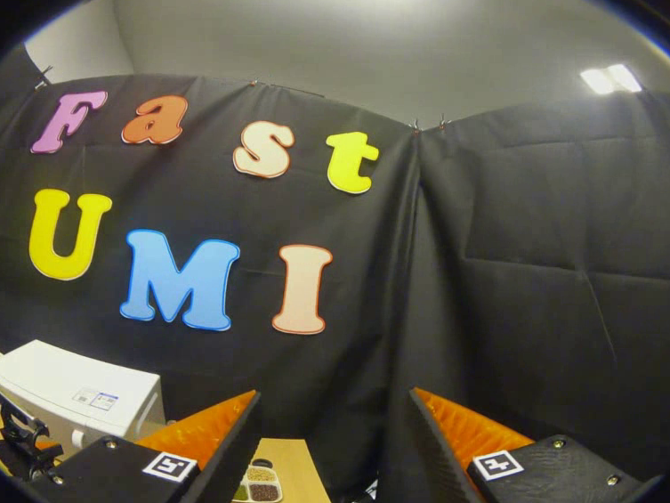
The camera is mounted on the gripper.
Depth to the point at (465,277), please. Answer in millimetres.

702

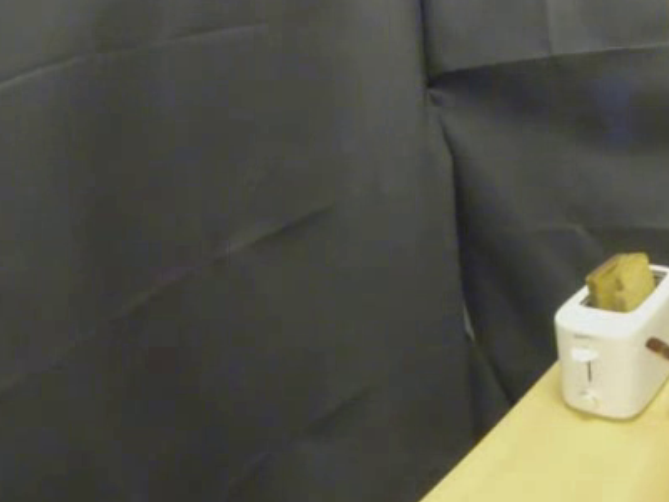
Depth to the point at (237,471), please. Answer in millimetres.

842

